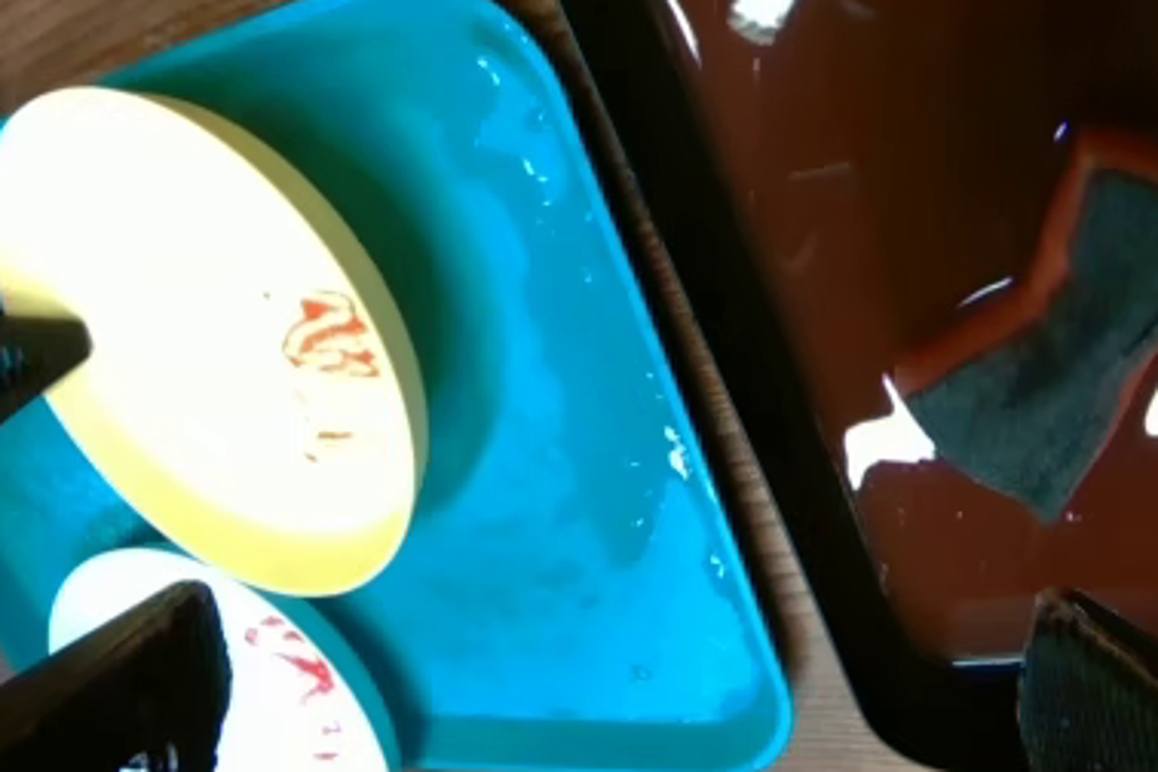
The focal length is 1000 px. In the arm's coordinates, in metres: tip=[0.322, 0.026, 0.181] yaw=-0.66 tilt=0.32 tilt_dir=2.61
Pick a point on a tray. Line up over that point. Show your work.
Tray: pixel (556, 635)
Spot straight below the gripper: (853, 99)
Error right in the image ~ -0.086 m
Error up in the image ~ -0.216 m
Image right, in the arm's axes = (cos(yaw), sin(yaw)) = (cos(-0.66), sin(-0.66)) = (0.790, -0.613)
Image up, in the arm's axes = (-sin(yaw), cos(yaw)) = (0.613, 0.790)
Move = error right * image right + error up * image up = -0.086 * (0.790, -0.613) + (-0.216) * (0.613, 0.790) = (-0.200, -0.118) m
New position = tip + move = (0.322, 0.026) + (-0.200, -0.118) = (0.122, -0.092) m
Length of the move = sqrt((-0.200)**2 + (-0.118)**2) = 0.232 m
Lined up before moving (within 0.02 m)? 0.232 >= 0.02, so no
